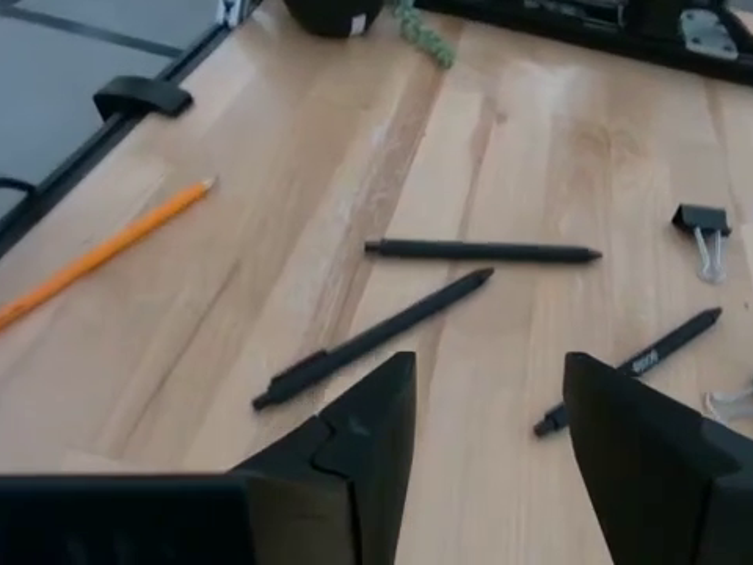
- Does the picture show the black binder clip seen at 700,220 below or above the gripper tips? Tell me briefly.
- The black binder clip seen at 700,220 appears above the gripper tips in the picture.
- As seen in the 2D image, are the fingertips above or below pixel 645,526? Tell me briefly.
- The fingertips appear above pixel 645,526 in the 2D image.
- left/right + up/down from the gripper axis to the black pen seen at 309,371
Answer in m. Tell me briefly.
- The gripper should go 0.072 meters left and 0.066 meters down.
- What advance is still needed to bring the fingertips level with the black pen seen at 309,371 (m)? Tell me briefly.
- 0.114 meters or so.
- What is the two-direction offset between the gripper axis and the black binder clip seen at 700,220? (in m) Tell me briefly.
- Shift 0.161 meters right and 0.022 meters down.
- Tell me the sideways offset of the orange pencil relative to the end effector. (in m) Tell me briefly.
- That's 0.176 meters left.
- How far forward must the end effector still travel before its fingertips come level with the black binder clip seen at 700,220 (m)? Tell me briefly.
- Roughly 0.234 meters.
